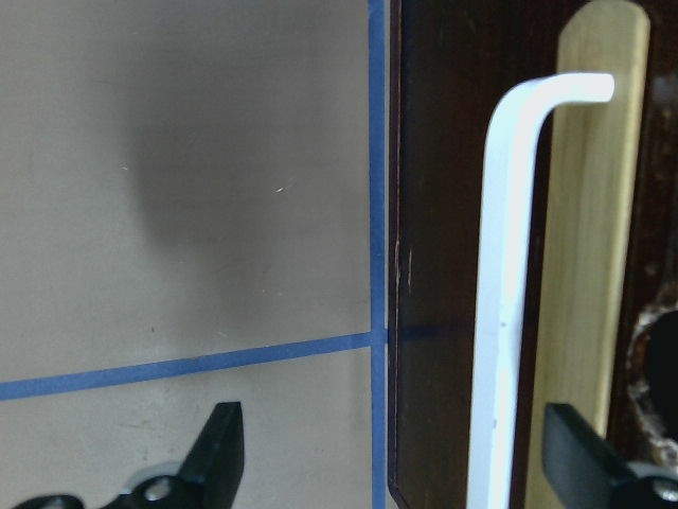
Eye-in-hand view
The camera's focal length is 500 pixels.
1. How far into the scene is the surface at (358, 115), counting from the camera in mm?
289
2. The surface at (313, 171) and the white handle: which is further from the camera?
surface at (313, 171)
